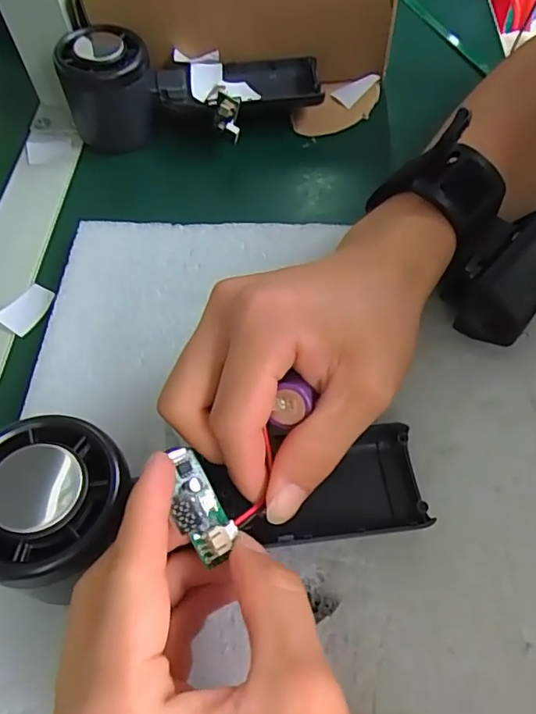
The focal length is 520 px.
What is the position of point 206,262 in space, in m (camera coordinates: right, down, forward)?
(-0.034, -0.052, 0.286)

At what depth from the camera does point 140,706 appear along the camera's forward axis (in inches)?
4.54

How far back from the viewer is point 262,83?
35.8 centimetres

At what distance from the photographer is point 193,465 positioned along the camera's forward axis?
181mm

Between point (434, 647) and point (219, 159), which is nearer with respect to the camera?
point (434, 647)

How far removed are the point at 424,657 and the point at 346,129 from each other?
1.019 feet

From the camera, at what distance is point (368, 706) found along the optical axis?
18.4 cm

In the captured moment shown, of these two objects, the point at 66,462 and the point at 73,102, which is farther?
the point at 73,102

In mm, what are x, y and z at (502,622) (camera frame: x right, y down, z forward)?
(88, 100, 196)

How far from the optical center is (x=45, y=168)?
341 mm

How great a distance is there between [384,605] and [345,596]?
0.015 metres

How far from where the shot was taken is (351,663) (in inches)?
7.54

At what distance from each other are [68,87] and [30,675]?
30.6cm

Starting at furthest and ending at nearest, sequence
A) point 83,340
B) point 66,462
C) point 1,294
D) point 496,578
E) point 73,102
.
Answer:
1. point 73,102
2. point 1,294
3. point 83,340
4. point 496,578
5. point 66,462

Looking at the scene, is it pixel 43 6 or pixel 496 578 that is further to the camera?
pixel 43 6

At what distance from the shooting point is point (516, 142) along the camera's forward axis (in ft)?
0.871

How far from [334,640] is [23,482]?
127 millimetres

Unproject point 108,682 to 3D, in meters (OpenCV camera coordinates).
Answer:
(-0.036, 0.074, 0.118)

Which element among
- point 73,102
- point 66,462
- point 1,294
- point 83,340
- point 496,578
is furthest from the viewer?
point 73,102

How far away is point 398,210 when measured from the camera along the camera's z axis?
0.234 m

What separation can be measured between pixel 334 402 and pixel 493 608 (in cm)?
10.3

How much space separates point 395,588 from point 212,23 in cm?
35.3

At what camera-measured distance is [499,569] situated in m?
0.205
